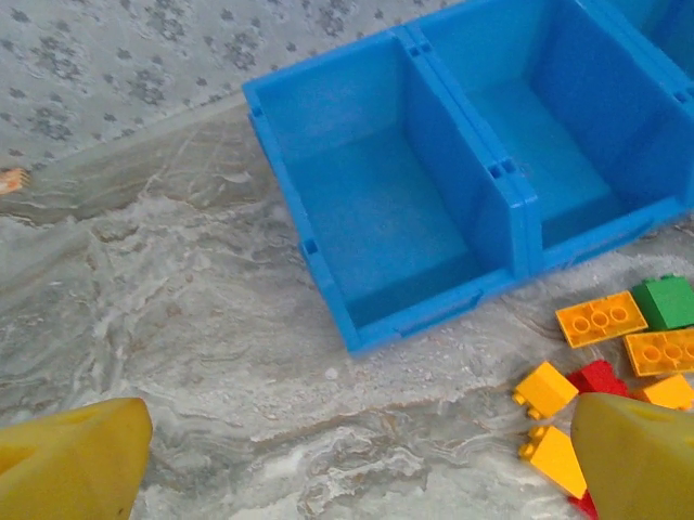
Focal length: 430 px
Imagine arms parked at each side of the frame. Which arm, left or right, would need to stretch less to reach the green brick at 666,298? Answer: right
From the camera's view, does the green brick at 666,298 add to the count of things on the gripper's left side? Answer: no
